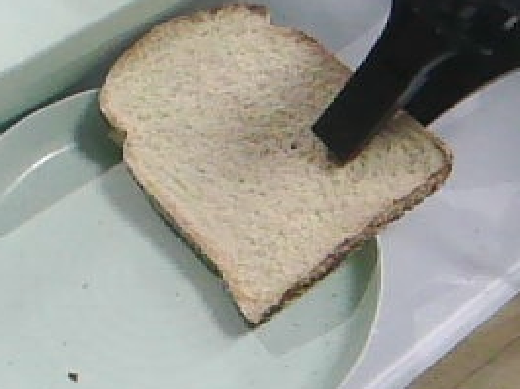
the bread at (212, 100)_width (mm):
105
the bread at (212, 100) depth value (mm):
421
